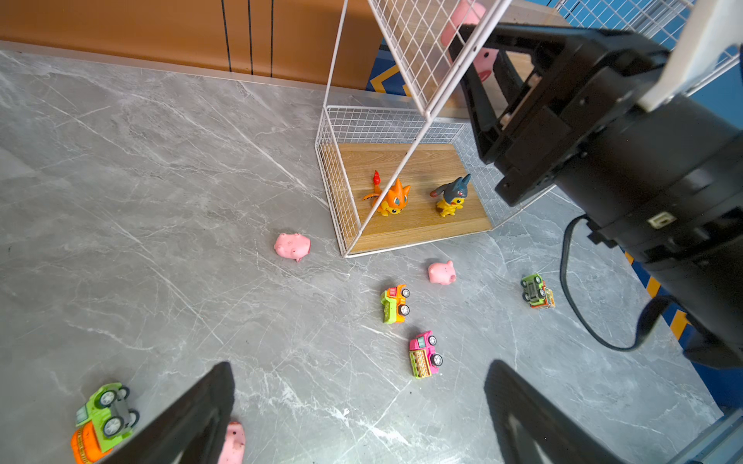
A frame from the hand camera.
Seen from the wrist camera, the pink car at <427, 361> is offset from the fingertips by 3.3 inches right.
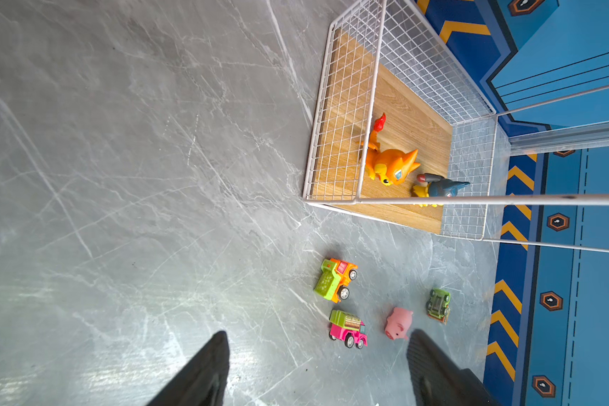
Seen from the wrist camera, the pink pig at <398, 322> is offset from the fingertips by 4.7 inches right.
